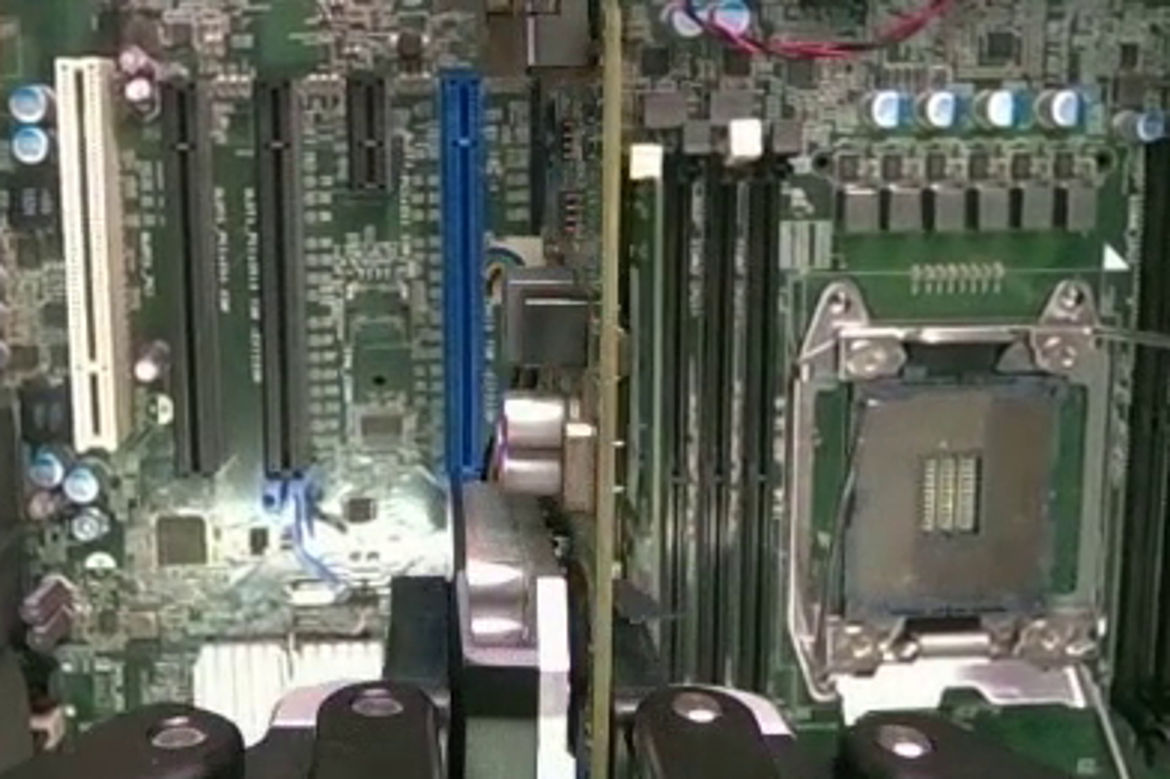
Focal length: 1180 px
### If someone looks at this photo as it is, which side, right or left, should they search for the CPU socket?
Right.

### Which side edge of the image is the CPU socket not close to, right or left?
Left.

